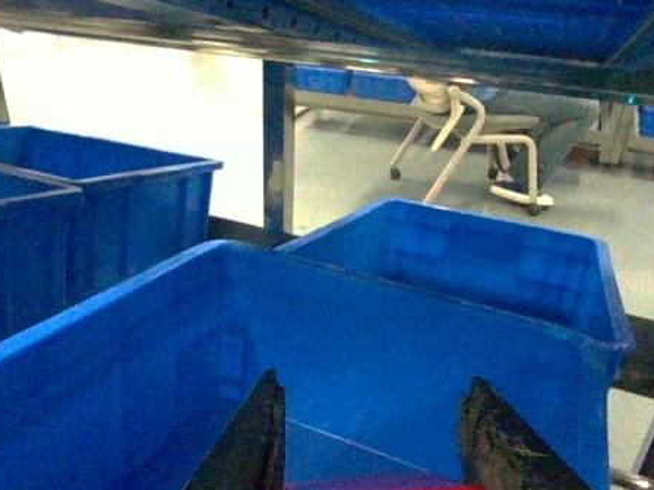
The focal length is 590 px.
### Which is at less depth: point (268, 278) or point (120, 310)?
point (120, 310)

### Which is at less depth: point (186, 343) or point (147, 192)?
point (186, 343)

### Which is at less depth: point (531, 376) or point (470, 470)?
point (470, 470)

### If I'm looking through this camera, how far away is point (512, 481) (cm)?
7.3

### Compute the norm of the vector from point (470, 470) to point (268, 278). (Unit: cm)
43.4

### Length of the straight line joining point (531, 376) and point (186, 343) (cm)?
27.6

